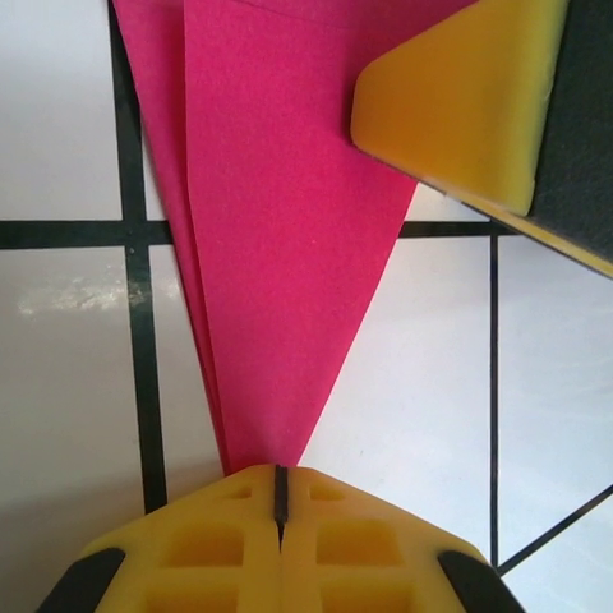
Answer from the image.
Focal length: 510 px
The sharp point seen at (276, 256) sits 4.4 centimeters from the gripper's fingertips.
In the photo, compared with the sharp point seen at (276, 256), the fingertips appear lower.
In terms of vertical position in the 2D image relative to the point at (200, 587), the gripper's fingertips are further up.
